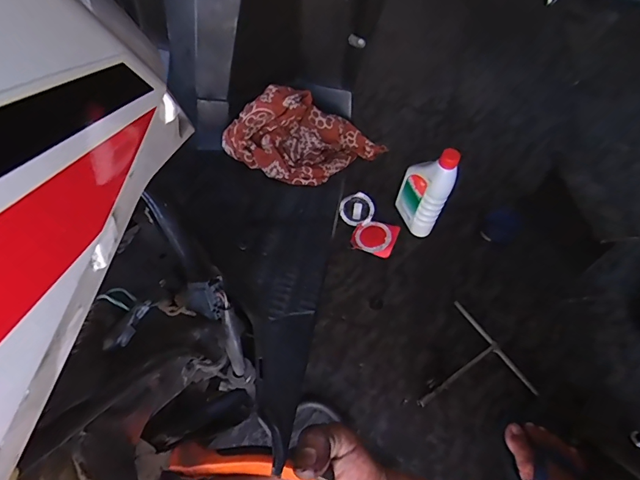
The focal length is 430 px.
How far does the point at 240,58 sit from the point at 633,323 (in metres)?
0.77

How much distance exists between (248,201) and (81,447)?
345 millimetres

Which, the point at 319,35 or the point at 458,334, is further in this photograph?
the point at 458,334

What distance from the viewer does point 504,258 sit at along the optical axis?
2.564ft

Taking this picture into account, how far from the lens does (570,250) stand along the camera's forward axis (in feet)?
2.46

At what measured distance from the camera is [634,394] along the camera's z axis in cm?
67.8

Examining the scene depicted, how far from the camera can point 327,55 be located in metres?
0.54

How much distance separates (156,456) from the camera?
30.4cm

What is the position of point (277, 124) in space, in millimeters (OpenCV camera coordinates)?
(-49, -134, 499)

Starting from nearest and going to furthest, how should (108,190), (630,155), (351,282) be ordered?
(108,190), (351,282), (630,155)

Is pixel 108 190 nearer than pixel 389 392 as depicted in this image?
Yes

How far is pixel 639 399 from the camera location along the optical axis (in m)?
0.67

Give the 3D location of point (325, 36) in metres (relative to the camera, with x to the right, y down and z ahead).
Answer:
(0.007, -0.249, 0.524)

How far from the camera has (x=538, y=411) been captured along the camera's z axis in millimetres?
643

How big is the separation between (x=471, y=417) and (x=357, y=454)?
40.5 cm

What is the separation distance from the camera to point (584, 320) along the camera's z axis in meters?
0.74

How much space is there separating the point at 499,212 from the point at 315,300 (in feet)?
1.85

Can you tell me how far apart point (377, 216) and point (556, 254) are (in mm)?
322

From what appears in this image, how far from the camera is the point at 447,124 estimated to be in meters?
0.98

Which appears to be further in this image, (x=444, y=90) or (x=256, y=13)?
(x=444, y=90)

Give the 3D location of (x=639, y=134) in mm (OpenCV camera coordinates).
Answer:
(837, -276, 1120)

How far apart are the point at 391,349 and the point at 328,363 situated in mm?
106

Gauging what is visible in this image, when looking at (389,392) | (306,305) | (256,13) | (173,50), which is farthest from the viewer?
(389,392)
